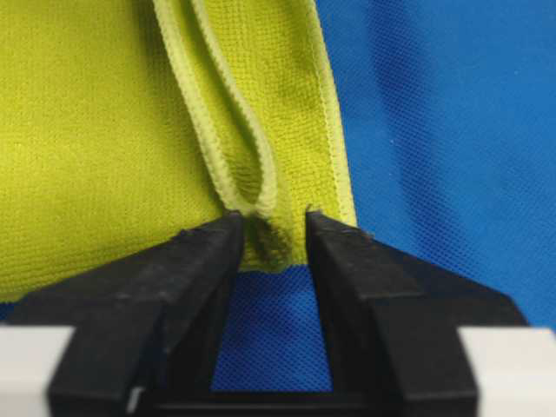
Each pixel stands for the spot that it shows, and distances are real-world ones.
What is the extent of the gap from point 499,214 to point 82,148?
13.0 centimetres

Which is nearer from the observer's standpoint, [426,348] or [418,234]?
[426,348]

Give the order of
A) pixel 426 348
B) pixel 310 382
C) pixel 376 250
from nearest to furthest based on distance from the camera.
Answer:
pixel 426 348 → pixel 376 250 → pixel 310 382

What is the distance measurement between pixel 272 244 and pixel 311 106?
0.045 meters

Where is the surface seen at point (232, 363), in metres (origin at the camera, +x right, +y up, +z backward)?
(-0.010, -0.046, -0.159)

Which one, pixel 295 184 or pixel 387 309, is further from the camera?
pixel 295 184

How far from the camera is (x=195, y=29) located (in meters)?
0.170

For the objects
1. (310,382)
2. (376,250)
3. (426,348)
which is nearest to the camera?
(426,348)

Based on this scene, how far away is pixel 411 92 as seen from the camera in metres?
0.178

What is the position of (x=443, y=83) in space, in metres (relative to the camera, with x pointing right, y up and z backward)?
(0.056, 0.039, -0.177)

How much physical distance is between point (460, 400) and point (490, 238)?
112mm

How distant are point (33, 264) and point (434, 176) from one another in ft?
0.411

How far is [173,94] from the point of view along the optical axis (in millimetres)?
177

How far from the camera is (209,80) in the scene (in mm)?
168

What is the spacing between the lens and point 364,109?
0.583ft

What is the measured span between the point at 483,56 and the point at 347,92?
0.046 meters

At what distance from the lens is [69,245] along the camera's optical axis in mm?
167

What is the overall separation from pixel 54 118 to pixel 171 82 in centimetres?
3.9

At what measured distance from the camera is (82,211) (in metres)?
0.169

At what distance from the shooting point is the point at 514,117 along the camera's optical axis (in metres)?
0.173

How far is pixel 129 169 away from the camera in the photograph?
0.565ft

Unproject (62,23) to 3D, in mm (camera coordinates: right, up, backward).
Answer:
(-68, 61, -183)

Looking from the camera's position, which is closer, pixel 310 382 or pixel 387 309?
pixel 387 309
